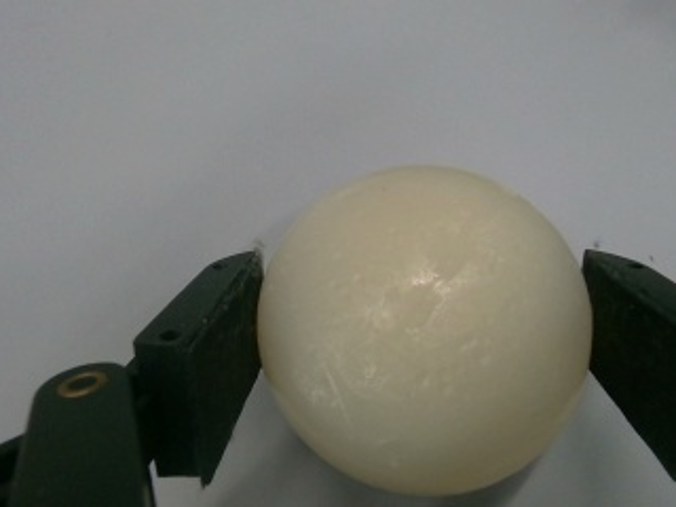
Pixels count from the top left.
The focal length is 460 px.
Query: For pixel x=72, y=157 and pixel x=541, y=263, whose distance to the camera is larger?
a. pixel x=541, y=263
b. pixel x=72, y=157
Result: b
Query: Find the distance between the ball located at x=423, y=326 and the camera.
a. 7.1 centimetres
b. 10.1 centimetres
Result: a
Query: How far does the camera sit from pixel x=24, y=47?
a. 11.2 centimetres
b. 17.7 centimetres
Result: b
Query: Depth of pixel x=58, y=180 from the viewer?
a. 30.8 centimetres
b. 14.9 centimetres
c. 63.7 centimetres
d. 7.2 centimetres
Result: b
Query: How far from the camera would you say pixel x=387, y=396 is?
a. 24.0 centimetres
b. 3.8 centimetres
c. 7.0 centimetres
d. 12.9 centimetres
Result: c
